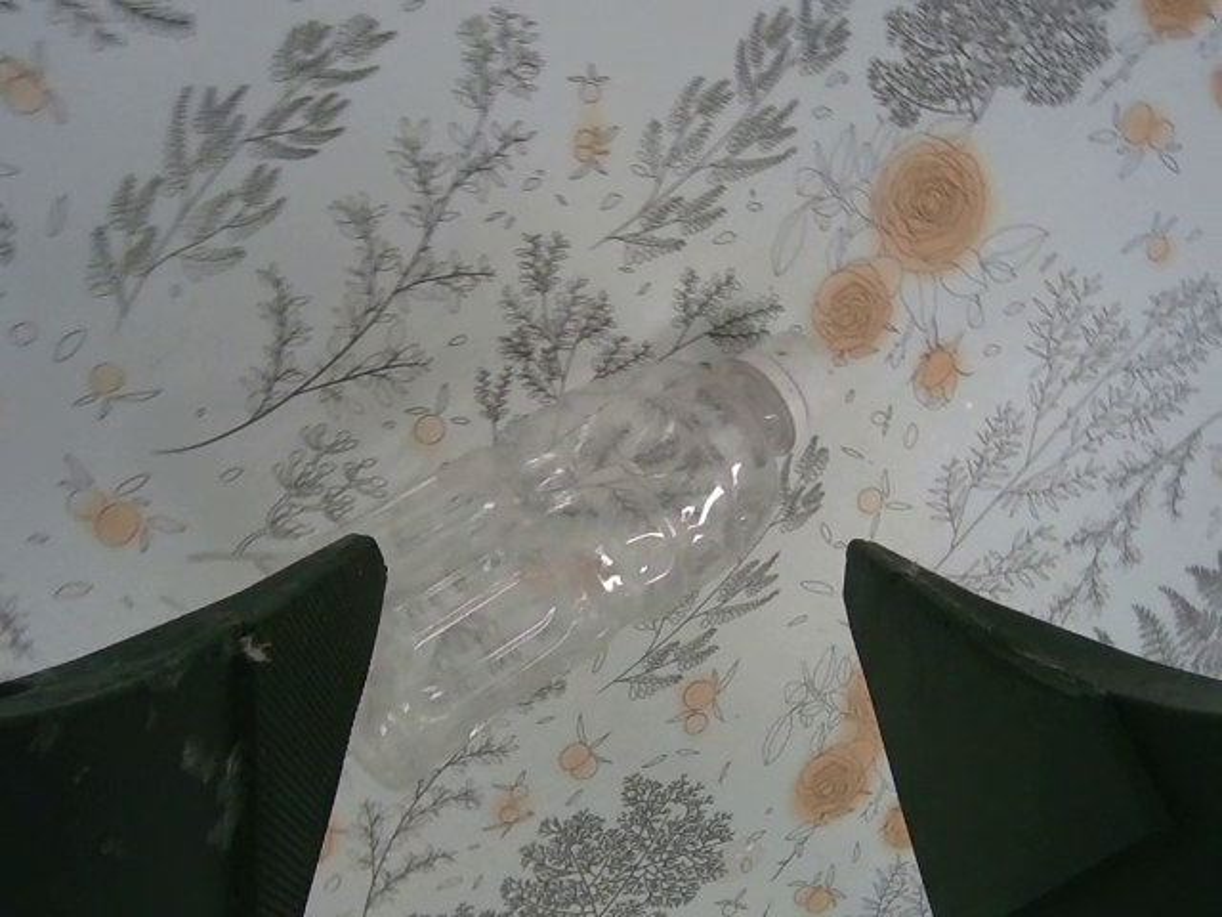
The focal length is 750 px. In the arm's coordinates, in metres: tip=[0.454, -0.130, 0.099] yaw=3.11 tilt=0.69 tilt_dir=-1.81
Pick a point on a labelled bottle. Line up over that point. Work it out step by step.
Labelled bottle: pixel (566, 533)
Going straight down, the gripper lands at: (566, 466)
Gap right in the picture ≈ 0.000 m
Gap up in the picture ≈ -0.022 m
Picture right, in the arm's axes = (cos(yaw), sin(yaw)) = (cos(3.11), sin(3.11)) = (-1.000, 0.032)
Picture up, in the arm's axes = (-sin(yaw), cos(yaw)) = (-0.032, -1.000)
Move = gap right × picture right + gap up × picture up = 0.000 × (-1.000, 0.032) + (-0.022) × (-0.032, -1.000) = (0.001, 0.022) m
New position = tip + move = (0.454, -0.130) + (0.001, 0.022) = (0.455, -0.108) m
Distance to move = √(0.001² + 0.022²) = 0.022 m
Lined up before moving (within 0.02 m)? 0.022 ≥ 0.02, so no
